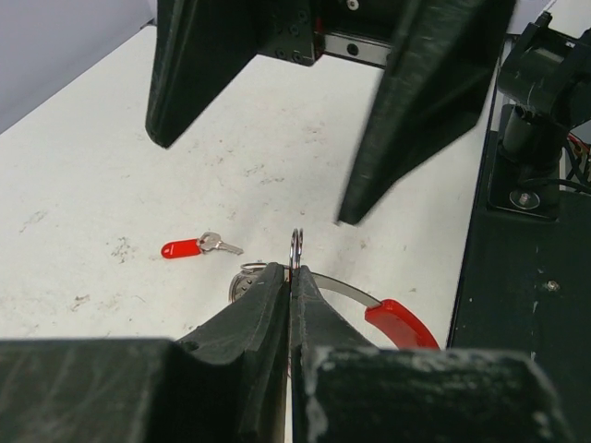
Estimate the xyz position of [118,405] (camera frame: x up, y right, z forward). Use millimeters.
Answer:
(-14, -13, 30)

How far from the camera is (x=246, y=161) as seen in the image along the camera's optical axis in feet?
1.723

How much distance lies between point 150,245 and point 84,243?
82 millimetres

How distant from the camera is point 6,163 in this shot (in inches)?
22.79

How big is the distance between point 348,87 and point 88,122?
1.348 feet

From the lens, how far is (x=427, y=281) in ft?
1.251

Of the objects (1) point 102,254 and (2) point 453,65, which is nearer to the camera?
(2) point 453,65

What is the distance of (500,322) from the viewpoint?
345mm

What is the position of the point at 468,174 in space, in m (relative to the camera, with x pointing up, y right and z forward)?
(0.055, 0.206, 0.469)

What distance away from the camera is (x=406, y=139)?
0.132 metres

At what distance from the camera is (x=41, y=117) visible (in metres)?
0.653

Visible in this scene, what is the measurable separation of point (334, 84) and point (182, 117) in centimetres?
49.6

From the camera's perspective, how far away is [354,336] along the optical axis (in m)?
0.081

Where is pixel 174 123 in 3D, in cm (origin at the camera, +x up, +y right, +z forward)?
(4.2, -5.2, 17.2)

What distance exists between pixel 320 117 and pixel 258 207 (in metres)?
0.186

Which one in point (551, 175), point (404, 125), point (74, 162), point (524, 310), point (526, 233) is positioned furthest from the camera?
point (74, 162)

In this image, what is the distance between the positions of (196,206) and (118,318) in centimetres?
15.5

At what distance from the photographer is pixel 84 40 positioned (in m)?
0.777

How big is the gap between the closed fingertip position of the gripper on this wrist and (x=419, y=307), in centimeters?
25.1

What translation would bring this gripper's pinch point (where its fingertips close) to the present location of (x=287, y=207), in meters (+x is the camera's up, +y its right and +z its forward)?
(0.035, -0.007, 0.315)

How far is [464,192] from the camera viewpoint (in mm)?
452

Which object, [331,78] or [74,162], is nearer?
[74,162]

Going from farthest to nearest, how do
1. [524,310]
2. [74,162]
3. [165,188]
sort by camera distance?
1. [74,162]
2. [165,188]
3. [524,310]

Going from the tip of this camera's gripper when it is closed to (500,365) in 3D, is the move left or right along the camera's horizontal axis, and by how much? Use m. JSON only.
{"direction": "right", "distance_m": 0.018}

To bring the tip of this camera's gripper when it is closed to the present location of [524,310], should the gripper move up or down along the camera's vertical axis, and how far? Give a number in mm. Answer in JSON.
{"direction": "down", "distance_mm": 61}

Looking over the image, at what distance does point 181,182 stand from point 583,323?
0.453 m

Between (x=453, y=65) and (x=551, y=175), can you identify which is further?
(x=551, y=175)
